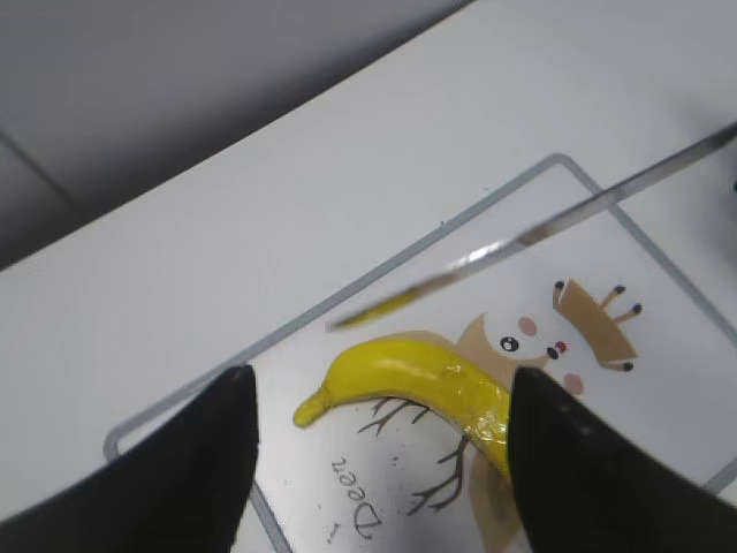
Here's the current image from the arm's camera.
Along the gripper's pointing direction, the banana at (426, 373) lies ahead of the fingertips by 0.173 metres.
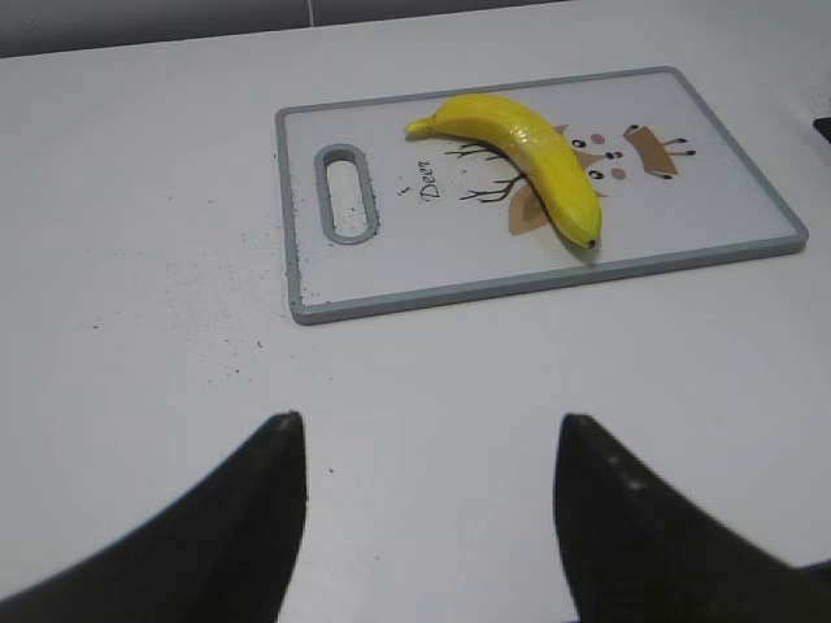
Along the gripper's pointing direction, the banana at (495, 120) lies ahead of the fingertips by 0.401 metres.
